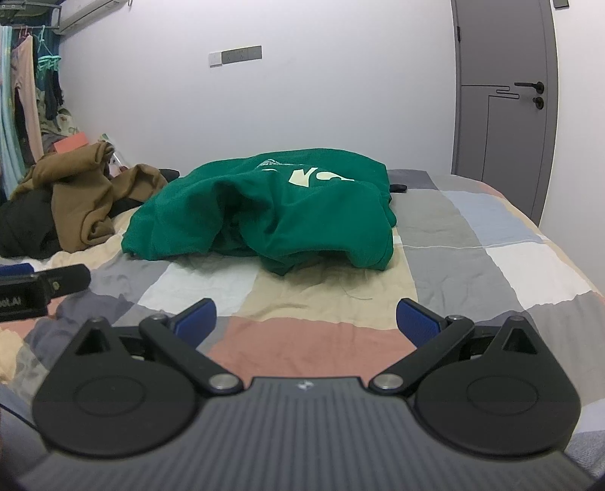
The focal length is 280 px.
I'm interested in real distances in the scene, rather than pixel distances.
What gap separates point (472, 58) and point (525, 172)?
834 mm

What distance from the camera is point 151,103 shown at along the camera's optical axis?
1660 mm

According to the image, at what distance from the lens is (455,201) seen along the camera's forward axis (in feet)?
2.073

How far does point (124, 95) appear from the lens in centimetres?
161.3

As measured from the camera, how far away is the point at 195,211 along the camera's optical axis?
40.5 centimetres

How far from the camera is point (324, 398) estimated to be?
51 mm

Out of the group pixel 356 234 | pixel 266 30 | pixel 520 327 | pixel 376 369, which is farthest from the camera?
pixel 266 30

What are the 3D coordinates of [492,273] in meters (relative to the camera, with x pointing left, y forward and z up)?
(-0.299, 0.385, -0.066)

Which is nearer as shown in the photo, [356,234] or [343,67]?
[356,234]

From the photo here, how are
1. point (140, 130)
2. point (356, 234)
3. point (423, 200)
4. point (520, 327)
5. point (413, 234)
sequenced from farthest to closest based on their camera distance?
point (140, 130), point (423, 200), point (413, 234), point (356, 234), point (520, 327)

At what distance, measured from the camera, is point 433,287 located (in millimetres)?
385

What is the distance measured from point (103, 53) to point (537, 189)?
2.923 metres

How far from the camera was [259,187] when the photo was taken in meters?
0.404

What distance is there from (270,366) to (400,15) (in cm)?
201.8

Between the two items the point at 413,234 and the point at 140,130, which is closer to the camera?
the point at 413,234

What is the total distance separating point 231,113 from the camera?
5.637 ft

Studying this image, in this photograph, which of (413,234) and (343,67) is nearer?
(413,234)

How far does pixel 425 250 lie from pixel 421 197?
0.764ft

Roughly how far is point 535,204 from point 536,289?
0.933m

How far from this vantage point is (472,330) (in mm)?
78

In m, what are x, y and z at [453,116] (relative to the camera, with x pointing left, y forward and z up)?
(-1.018, 1.670, 0.814)

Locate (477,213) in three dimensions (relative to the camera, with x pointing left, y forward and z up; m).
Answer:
(-0.389, 0.565, 0.043)

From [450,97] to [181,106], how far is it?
1.860m
